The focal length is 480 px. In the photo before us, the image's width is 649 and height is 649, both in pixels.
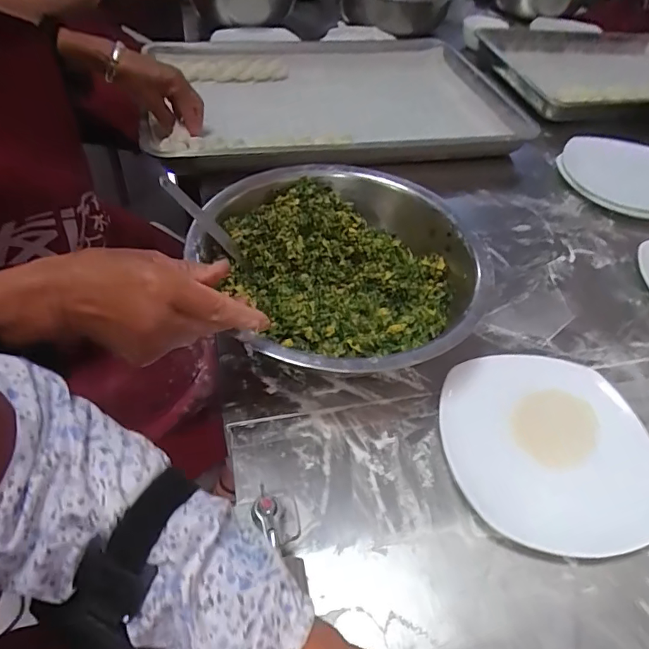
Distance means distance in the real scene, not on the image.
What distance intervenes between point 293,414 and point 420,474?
12.1 cm

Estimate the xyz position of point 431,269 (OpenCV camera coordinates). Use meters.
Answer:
(0.112, -0.058, 0.500)

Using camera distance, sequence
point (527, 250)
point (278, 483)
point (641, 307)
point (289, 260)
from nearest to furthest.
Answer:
point (278, 483)
point (289, 260)
point (641, 307)
point (527, 250)

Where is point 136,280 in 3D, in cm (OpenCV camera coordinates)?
(-12.2, -2.9, 31.2)

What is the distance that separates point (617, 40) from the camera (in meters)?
0.991

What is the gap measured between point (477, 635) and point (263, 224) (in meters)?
0.387

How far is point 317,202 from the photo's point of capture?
527mm

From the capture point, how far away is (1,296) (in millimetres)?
314

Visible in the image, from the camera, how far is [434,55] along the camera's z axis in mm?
841

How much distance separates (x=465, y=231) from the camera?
481 millimetres

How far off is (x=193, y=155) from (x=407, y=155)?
0.297 metres

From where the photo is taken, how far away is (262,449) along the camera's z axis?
15.92 inches

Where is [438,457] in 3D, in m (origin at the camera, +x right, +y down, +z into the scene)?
(0.097, 0.113, 0.407)

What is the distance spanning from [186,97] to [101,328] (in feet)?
1.517

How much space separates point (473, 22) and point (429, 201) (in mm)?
646

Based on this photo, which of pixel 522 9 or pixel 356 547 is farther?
pixel 522 9

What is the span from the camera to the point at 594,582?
1.150 ft

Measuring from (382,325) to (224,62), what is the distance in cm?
66.6

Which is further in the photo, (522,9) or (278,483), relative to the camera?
(522,9)

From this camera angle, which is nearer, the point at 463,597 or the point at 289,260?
the point at 463,597

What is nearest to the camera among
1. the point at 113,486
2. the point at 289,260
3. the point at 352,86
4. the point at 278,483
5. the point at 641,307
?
the point at 113,486

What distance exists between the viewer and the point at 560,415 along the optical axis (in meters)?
0.421

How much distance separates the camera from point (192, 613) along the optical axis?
0.215m
